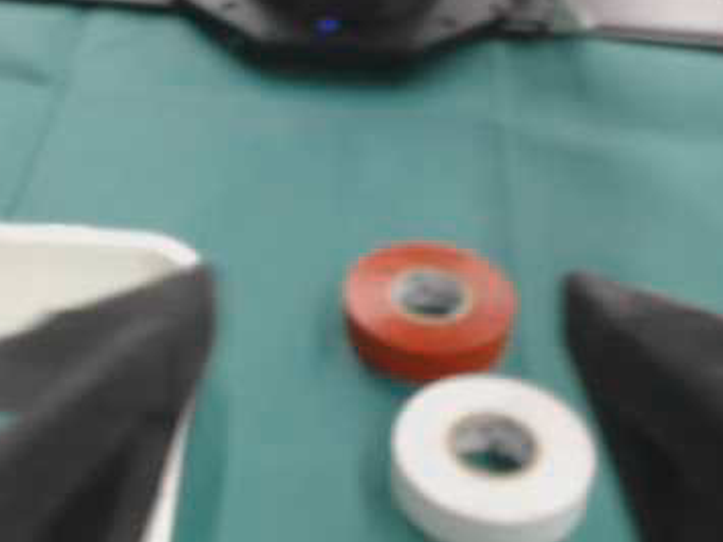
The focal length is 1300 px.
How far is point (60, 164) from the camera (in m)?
0.641
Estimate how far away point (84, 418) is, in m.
0.126
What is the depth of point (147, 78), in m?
0.719
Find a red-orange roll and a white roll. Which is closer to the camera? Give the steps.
Red-orange roll: pixel (428, 308), depth ≈ 55.9 cm
White roll: pixel (493, 461), depth ≈ 50.5 cm
Depths: 50.5 < 55.9
Closer: white roll
